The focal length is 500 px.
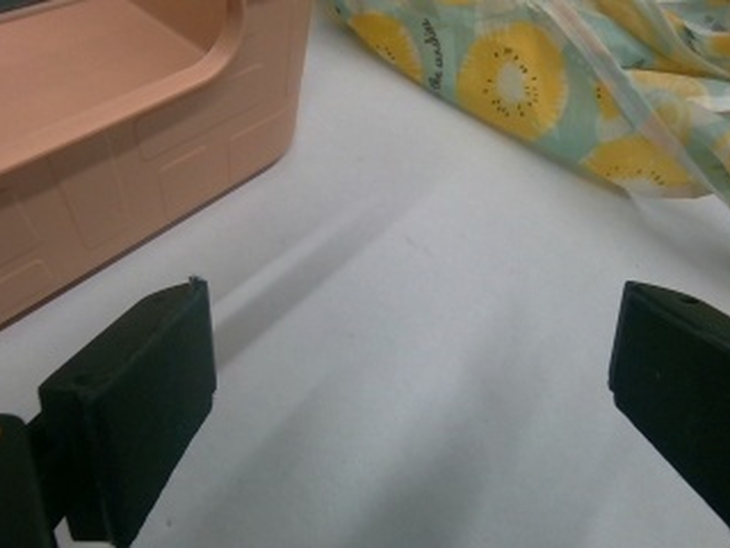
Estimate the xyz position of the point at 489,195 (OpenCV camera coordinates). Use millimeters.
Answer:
(47, -30, 188)

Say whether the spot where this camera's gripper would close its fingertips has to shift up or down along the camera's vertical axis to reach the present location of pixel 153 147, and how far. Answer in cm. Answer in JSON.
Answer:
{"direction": "up", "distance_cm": 3.9}

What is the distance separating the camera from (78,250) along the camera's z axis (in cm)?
13.2

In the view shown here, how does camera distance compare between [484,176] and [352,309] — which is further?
[484,176]

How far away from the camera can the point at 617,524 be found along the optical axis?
123mm

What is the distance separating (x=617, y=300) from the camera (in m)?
0.167

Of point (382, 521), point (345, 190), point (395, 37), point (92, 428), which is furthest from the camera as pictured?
point (395, 37)

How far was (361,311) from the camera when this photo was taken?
0.149 m

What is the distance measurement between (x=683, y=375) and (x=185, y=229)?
0.449 feet

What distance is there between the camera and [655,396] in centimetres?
8.5

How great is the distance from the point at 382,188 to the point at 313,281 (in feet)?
0.165

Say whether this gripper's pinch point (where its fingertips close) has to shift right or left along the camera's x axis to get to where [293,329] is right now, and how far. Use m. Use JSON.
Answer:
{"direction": "left", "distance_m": 0.031}

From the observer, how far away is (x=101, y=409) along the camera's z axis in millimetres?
59

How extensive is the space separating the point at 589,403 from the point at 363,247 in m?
0.083

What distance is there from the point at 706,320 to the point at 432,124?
15.1cm

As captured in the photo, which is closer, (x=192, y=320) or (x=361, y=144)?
(x=192, y=320)

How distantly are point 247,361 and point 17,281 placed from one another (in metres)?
0.061

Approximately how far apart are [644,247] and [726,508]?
13.1 cm

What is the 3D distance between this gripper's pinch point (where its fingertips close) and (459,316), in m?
0.045

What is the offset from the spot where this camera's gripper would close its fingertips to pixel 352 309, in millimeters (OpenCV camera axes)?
(-14, 4, 36)

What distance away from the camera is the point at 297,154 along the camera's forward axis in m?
0.186

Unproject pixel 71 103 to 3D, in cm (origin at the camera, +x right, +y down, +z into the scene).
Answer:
(-11.1, -6.4, 18.5)

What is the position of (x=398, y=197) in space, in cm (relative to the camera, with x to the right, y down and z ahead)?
(1.2, -2.8, 18.1)

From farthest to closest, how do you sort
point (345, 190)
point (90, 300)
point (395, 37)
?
point (395, 37) > point (345, 190) > point (90, 300)

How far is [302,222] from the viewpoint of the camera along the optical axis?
0.545ft

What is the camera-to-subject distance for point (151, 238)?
6.00 inches
